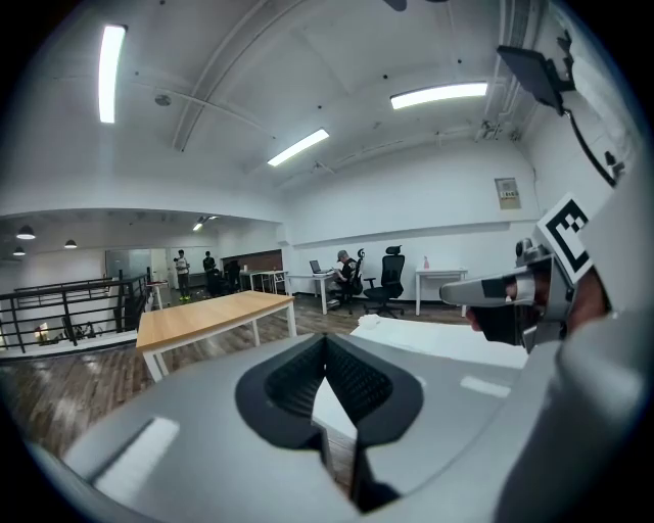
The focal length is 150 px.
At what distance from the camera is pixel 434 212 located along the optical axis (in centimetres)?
206.7

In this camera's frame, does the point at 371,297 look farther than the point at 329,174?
No

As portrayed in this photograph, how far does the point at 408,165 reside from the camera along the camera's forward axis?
2178 millimetres

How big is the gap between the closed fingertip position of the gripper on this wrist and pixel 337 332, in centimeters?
201.3

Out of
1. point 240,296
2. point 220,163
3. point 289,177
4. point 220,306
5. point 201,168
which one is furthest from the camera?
point 289,177

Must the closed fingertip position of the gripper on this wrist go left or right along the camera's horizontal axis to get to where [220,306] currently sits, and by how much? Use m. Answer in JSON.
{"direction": "left", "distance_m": 0.829}

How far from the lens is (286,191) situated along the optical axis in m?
3.807

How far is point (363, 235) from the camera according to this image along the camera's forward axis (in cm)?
286.2

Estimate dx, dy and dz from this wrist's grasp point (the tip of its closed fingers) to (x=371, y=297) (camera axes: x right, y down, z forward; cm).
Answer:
(68.2, 47.3, 199.5)

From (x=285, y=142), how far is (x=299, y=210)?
1598 mm

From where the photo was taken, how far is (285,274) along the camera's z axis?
391.9 centimetres

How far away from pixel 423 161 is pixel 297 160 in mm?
2301

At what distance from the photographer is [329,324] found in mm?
2160

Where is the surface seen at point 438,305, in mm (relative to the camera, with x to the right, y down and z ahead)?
(1919, 748, 2149)

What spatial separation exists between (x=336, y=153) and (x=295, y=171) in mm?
995

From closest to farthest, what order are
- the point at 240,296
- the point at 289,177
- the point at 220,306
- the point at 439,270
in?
the point at 220,306 → the point at 240,296 → the point at 439,270 → the point at 289,177

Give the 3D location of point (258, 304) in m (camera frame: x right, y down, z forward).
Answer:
(-0.506, 0.345, 1.128)

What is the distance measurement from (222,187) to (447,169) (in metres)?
3.902

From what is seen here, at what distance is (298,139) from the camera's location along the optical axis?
220.8 cm

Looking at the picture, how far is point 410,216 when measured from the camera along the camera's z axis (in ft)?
7.530

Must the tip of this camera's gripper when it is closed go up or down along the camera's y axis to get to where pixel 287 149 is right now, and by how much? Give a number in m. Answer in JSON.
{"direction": "up", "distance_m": 1.609}

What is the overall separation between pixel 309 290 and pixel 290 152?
2961 millimetres

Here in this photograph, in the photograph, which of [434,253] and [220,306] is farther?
[434,253]

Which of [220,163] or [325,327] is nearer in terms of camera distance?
[325,327]

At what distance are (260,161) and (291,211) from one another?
4.617 feet

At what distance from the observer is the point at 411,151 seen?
82.58 inches

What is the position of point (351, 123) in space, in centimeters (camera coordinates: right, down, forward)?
(42.8, -210.4, 186.7)
